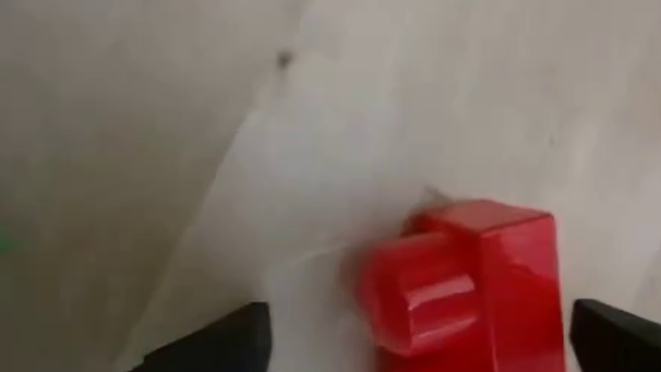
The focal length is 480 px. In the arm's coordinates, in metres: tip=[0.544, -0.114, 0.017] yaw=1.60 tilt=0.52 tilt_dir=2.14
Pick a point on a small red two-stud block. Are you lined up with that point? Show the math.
Small red two-stud block: at (469, 344)
Going straight down, the gripper lands at: (422, 316)
Gap right in the image ~ 0.009 m
Gap up in the image ~ -0.006 m
Image right, in the arm's axes = (cos(yaw), sin(yaw)) = (cos(1.60), sin(1.60)) = (-0.029, 1.000)
Image up, in the arm's axes = (-sin(yaw), cos(yaw)) = (-1.000, -0.029)
Move = gap right * image right + gap up * image up = 0.009 * (-0.029, 1.000) + (-0.006) * (-1.000, -0.029) = (0.006, 0.009) m
New position = tip + move = (0.544, -0.114) + (0.006, 0.009) = (0.550, -0.105) m
Length of the move = sqrt(0.006**2 + 0.009**2) = 0.011 m
Lined up (within 0.02 m)? 0.011 < 0.02, so yes
